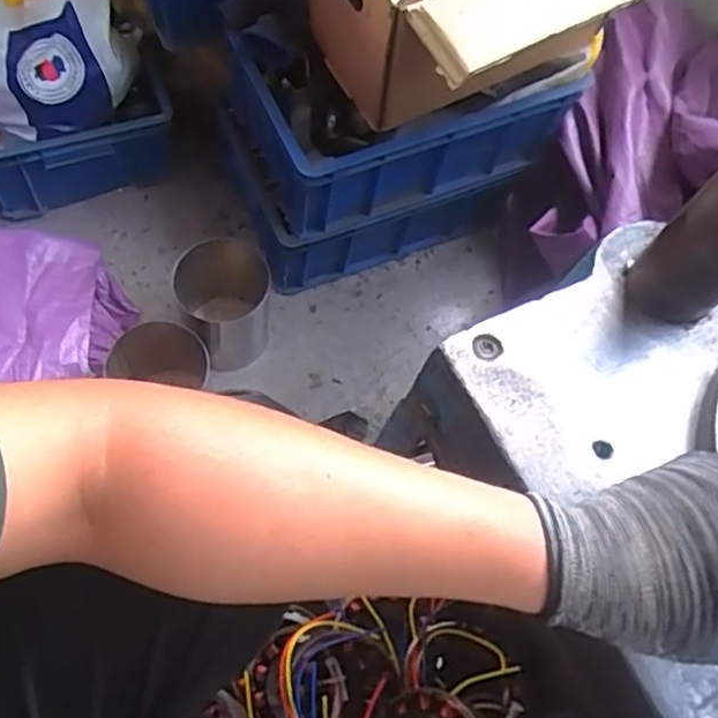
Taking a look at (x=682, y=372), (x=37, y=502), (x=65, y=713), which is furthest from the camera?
(x=682, y=372)

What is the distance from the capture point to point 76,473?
31.0 cm

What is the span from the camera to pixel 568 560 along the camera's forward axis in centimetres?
36.7

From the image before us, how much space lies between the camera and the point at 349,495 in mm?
355

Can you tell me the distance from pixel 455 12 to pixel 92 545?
0.53m

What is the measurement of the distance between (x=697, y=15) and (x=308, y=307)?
2.239 feet

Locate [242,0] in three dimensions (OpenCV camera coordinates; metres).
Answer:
(-0.146, -0.454, 0.804)

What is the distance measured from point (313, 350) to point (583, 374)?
1.634ft

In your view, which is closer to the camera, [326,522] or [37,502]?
[37,502]

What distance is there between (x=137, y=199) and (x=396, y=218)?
0.43 m

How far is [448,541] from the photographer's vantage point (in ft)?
1.17

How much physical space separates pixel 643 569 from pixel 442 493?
0.330 feet

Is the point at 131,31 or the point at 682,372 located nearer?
the point at 682,372

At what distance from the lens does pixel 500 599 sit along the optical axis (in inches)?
14.76

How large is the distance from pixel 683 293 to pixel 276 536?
0.35 meters

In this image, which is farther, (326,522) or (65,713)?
(65,713)

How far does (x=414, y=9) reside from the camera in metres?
0.61

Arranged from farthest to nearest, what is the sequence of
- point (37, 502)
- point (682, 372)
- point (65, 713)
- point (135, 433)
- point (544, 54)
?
point (544, 54), point (682, 372), point (65, 713), point (135, 433), point (37, 502)

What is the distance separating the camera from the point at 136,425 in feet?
1.09

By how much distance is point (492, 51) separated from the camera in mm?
588

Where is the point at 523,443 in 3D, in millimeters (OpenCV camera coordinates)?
(109, 56, 486)

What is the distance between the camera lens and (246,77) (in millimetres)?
834

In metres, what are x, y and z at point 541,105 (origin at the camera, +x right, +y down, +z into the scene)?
(0.222, -0.314, 0.839)
